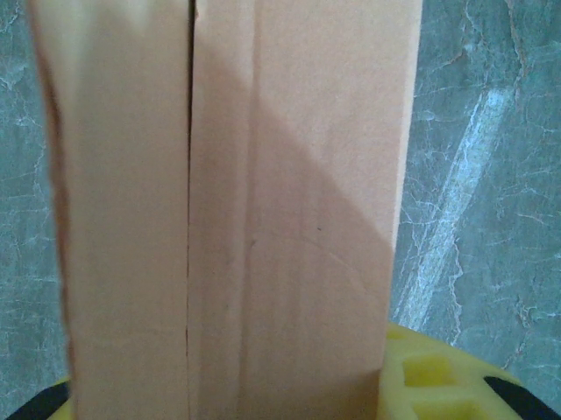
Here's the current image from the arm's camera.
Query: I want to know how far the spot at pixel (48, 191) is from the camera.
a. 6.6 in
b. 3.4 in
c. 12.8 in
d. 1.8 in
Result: a. 6.6 in
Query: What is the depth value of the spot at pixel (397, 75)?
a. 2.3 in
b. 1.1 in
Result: a. 2.3 in
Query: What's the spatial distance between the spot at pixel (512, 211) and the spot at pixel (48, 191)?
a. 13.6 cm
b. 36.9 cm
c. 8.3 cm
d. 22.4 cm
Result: d. 22.4 cm
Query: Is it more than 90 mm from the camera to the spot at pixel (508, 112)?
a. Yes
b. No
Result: a. Yes
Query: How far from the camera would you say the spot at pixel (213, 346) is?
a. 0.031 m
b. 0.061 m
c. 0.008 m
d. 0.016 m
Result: b. 0.061 m
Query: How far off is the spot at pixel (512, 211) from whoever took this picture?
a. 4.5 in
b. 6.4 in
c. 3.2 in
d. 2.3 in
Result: b. 6.4 in
